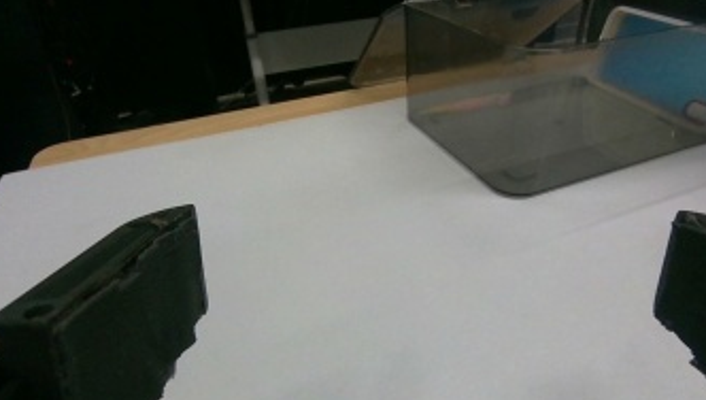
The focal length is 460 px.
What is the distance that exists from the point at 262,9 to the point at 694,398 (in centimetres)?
181.8

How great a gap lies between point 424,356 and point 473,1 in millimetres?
319

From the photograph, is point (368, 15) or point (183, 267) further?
point (368, 15)

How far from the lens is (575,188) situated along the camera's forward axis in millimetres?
307

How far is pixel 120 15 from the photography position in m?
1.558

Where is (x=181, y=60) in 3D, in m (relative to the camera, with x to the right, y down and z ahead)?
(-0.566, -0.463, 1.588)

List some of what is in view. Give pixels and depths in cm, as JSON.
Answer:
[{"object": "box", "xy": [583, 81], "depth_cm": 26.5}, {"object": "phone", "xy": [683, 64], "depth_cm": 28.9}]

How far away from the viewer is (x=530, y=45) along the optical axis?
44.1 cm

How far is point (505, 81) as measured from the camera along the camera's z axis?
0.879ft

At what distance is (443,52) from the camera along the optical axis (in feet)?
1.069

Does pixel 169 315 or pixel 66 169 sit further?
pixel 66 169

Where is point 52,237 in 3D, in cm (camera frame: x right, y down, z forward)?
(-19.0, 2.4, 30.5)

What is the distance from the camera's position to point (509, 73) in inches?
10.30

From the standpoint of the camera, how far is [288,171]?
35.5cm

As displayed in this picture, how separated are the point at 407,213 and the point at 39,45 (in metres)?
1.155

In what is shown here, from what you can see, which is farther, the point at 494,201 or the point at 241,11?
the point at 241,11

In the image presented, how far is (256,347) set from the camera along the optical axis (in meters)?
0.219

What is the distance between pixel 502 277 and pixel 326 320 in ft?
0.315
